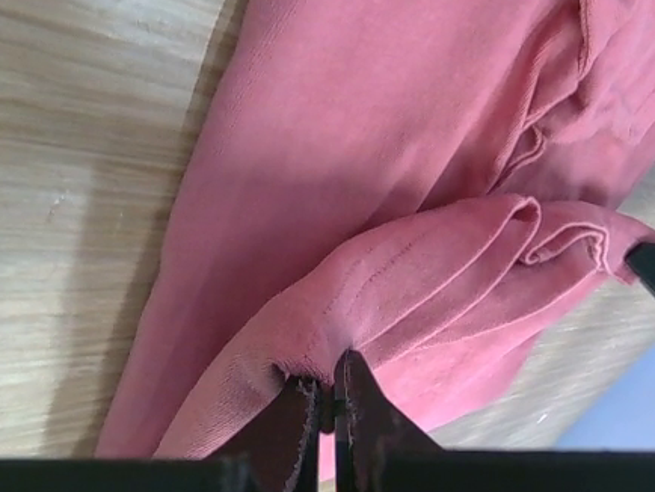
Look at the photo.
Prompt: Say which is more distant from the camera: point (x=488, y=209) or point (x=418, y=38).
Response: point (x=488, y=209)

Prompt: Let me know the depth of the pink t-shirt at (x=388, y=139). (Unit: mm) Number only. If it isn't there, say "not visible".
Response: 167

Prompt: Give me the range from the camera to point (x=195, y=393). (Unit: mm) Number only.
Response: 154

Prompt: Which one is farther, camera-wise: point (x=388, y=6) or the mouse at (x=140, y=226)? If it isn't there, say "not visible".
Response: not visible

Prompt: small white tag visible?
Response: no

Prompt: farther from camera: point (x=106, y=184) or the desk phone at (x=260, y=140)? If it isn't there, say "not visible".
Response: not visible

